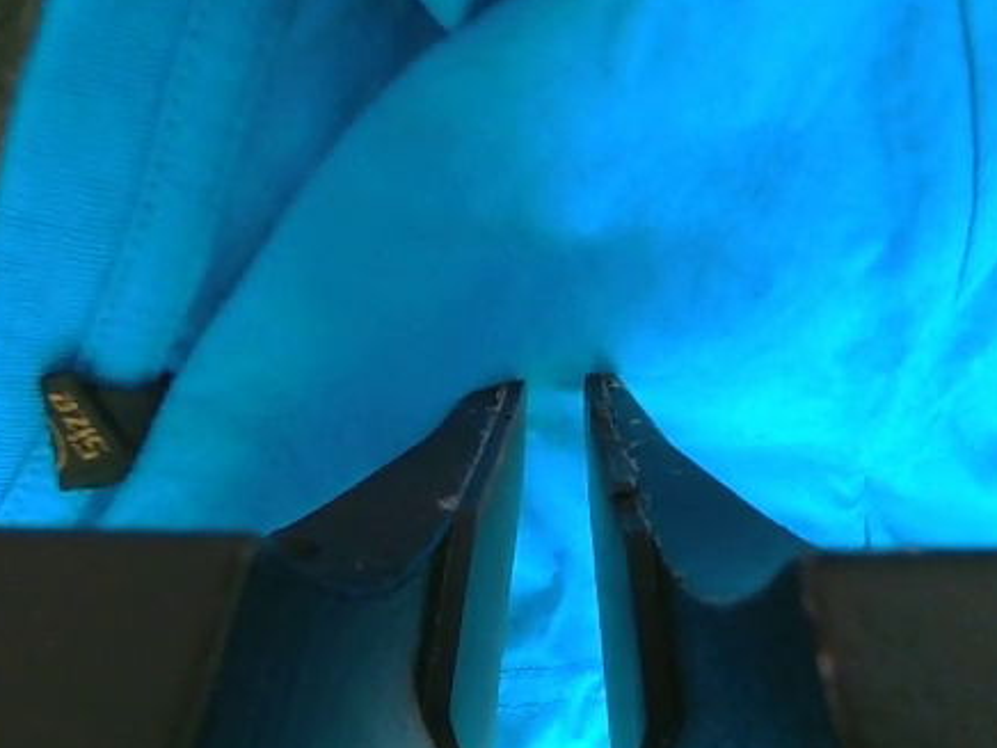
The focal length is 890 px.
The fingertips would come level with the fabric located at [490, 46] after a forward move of 1.2 cm.
